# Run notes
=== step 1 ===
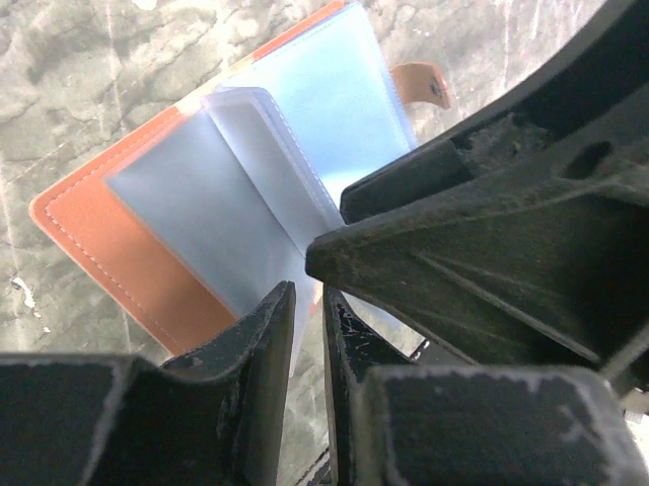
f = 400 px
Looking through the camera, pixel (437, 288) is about 10.5 cm away.
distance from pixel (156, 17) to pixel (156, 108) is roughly 3.1 cm
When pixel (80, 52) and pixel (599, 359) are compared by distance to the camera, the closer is pixel (599, 359).
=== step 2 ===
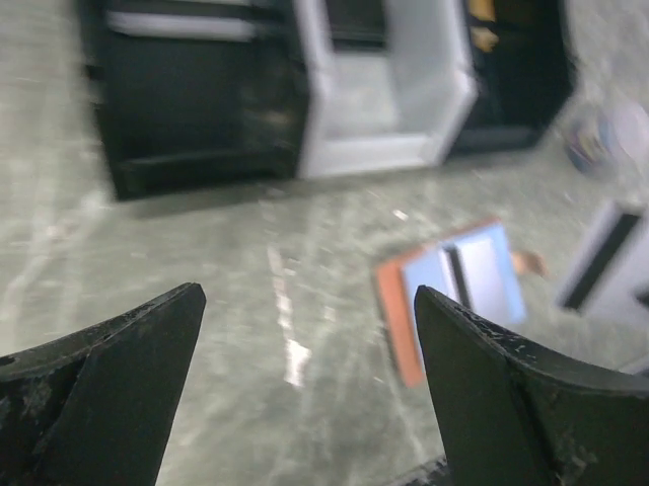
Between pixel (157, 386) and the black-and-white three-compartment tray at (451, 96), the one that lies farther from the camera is the black-and-white three-compartment tray at (451, 96).
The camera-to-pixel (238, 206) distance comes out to 29.0 cm.
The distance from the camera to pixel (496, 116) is 39.2 cm.
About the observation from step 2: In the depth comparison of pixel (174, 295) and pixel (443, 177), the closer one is pixel (174, 295).
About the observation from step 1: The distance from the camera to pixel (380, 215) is 10.7 cm.
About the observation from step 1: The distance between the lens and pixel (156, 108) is 14.3 cm.
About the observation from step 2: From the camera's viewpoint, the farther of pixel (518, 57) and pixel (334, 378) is pixel (518, 57).
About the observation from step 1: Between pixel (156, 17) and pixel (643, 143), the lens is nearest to pixel (643, 143).
